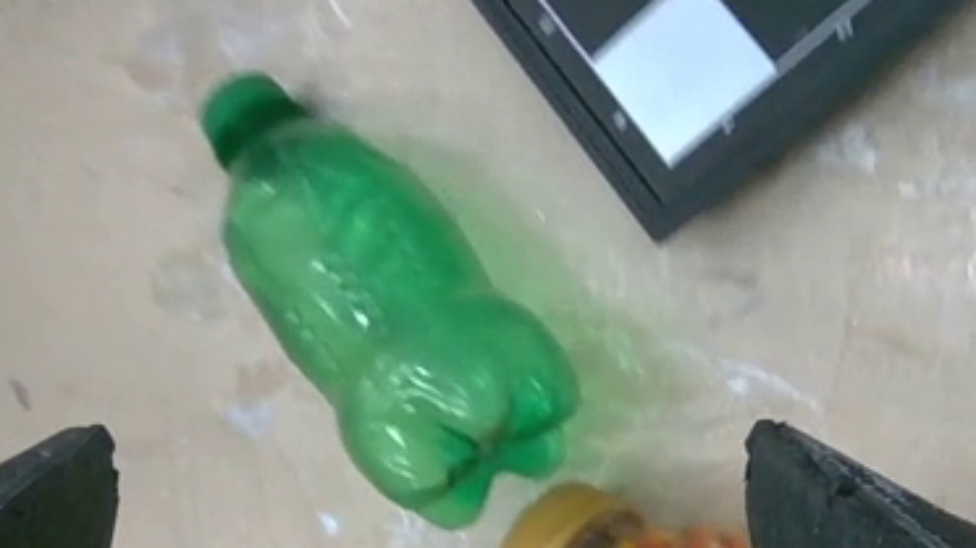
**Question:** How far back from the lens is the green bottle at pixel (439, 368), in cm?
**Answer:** 27.7 cm

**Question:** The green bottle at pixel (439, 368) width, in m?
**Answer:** 0.057 m

